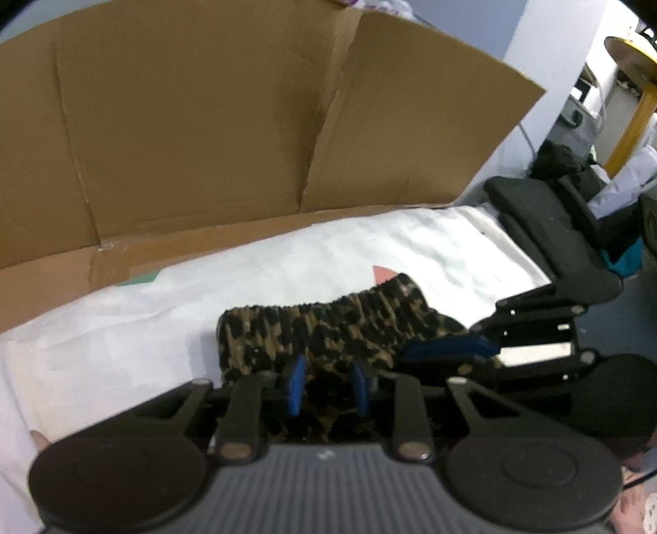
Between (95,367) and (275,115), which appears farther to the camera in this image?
(275,115)

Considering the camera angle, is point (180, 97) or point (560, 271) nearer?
point (180, 97)

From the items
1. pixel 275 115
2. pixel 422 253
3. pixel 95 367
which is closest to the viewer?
pixel 95 367

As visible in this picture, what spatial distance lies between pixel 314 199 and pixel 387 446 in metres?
0.24

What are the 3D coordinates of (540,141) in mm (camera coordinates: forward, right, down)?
(338, 324, -220)

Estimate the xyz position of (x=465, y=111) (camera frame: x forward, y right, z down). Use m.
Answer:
(0.215, 0.121, -0.153)

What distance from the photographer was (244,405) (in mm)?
72

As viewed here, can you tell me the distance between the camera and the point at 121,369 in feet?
0.49

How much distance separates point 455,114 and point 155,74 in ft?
0.78

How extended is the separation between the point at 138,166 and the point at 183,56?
8.9cm

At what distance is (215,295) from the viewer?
0.20 m

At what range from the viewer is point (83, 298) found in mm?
167

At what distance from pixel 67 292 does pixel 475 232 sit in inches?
15.64

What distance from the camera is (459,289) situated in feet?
0.82

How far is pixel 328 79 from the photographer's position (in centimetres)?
18.5

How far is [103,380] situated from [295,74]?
0.24 m

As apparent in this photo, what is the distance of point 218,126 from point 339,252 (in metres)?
0.14

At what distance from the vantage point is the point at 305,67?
0.567 feet

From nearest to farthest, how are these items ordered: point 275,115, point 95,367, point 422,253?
point 95,367 < point 275,115 < point 422,253

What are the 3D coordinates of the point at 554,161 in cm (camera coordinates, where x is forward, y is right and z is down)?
(36.1, 36.9, -20.3)

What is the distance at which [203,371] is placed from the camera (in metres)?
0.16

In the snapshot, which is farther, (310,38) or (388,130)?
(388,130)

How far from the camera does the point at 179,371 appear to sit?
0.16m
